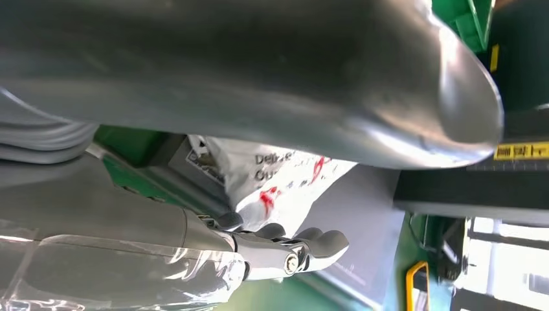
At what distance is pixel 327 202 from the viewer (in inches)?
13.26

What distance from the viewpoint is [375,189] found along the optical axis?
41.0cm

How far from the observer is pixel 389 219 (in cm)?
43.3

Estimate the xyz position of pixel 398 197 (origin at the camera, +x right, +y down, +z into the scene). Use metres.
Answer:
(0.189, 0.065, 0.442)

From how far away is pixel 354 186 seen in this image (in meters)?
0.375

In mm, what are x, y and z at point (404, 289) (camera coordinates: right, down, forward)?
(243, 252, 537)

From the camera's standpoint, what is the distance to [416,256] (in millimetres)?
573

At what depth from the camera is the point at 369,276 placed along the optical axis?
392 mm

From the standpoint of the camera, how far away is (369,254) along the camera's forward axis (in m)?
0.393

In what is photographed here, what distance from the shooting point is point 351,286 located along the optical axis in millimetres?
364

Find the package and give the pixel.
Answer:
[279,175]
